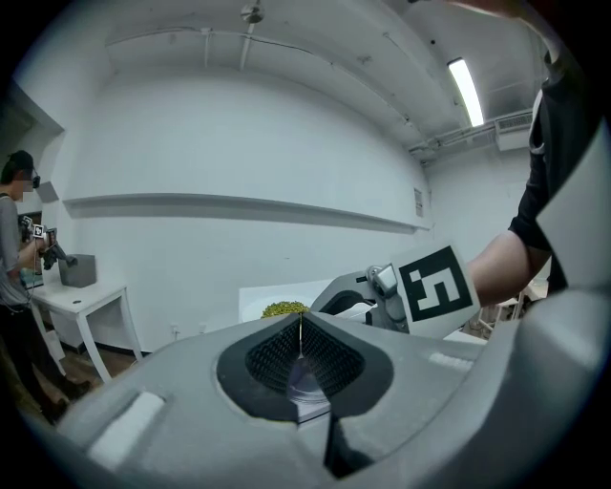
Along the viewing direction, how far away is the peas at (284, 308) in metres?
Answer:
roughly 0.25 metres
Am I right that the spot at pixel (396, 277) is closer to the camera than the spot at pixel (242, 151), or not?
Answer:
yes
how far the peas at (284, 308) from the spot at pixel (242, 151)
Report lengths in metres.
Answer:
roughly 1.27 metres
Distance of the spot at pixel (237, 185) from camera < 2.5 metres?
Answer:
yes
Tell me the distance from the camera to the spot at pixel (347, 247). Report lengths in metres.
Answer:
roughly 1.68 metres
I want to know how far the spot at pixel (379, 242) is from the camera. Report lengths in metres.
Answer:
roughly 1.95 metres
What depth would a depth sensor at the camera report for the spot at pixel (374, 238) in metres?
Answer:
roughly 1.90 metres
